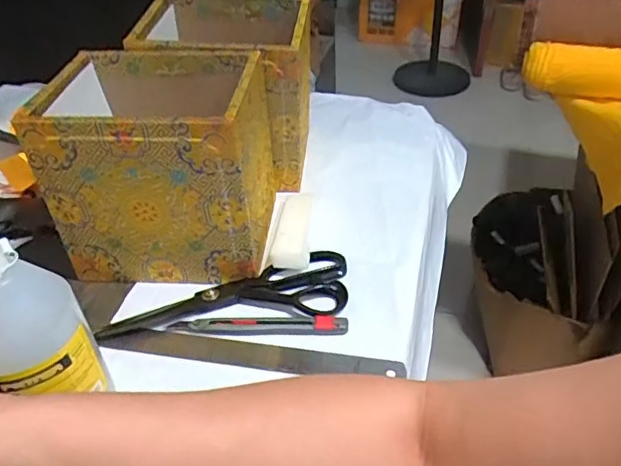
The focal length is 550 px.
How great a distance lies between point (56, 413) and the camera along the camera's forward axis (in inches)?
10.74

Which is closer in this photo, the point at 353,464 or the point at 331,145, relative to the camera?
the point at 353,464

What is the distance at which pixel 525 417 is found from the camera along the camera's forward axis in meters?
0.267

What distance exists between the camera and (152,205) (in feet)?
1.612

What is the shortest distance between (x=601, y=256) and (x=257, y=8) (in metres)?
0.832

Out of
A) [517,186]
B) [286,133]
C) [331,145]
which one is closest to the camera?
[286,133]

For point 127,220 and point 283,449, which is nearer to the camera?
point 283,449

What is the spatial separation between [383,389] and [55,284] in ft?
0.767

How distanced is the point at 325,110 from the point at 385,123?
88mm

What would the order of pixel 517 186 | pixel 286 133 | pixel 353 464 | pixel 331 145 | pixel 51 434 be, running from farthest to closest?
pixel 517 186, pixel 331 145, pixel 286 133, pixel 353 464, pixel 51 434

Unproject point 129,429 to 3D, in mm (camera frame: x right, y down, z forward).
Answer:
(-92, 100, 281)

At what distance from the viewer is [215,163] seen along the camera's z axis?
1.498ft

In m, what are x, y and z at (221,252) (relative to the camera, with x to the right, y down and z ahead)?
(-0.084, 0.018, 0.520)

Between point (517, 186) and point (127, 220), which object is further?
point (517, 186)

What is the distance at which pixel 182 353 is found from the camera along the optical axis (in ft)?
1.597

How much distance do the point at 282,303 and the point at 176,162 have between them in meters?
0.163

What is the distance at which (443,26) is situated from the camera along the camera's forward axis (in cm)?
269.9

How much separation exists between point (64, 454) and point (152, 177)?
25.4cm

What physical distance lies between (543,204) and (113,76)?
3.309 ft

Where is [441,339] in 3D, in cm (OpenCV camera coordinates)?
(34.2, 27.7, 142.9)

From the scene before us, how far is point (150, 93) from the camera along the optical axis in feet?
1.873

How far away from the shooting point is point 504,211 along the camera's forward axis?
127.7 centimetres

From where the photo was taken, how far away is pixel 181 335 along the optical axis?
50.1 cm
